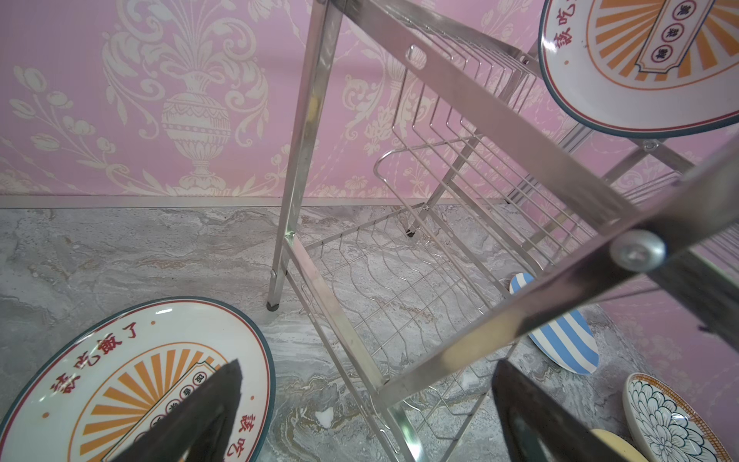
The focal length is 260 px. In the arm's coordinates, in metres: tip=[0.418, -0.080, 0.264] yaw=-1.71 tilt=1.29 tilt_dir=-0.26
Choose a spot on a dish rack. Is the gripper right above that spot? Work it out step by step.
Dish rack: pixel (417, 316)
Going straight down, the gripper lands at: (276, 459)
Error right in the picture: about 0.186 m
Error up in the picture: about 0.177 m
Picture right, in the arm's axes = (cos(yaw), sin(yaw)) = (cos(-1.71), sin(-1.71)) = (-0.139, -0.990)
Picture up, in the arm's axes = (-sin(yaw), cos(yaw)) = (0.990, -0.139)
Move = error right * picture right + error up * picture up = 0.186 * (-0.139, -0.990) + 0.177 * (0.990, -0.139) = (0.149, -0.209) m
New position = tip + move = (0.418, -0.080) + (0.149, -0.209) = (0.567, -0.289) m
Length of the move = sqrt(0.149^2 + (-0.209)^2) = 0.257 m
Lined up (within 0.02 m)? 0.257 >= 0.02, so no
